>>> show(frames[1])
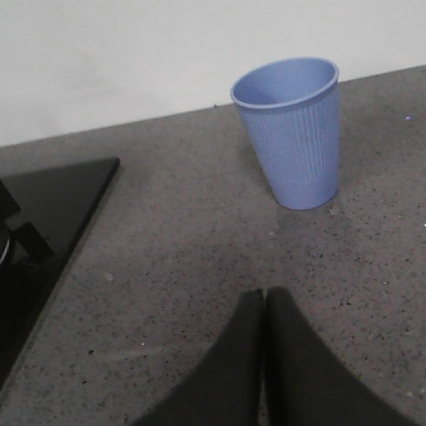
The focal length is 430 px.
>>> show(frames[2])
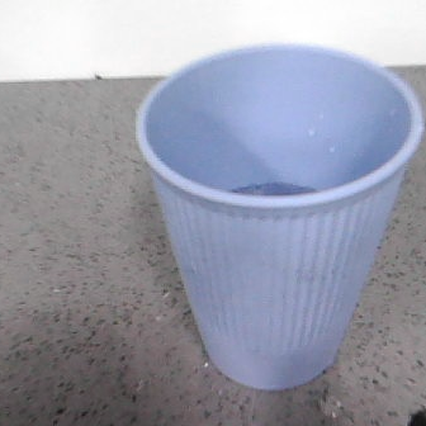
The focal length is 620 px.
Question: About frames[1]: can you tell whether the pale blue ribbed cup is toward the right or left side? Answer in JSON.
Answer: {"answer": "right"}

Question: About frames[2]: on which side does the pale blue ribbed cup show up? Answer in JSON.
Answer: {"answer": "right"}

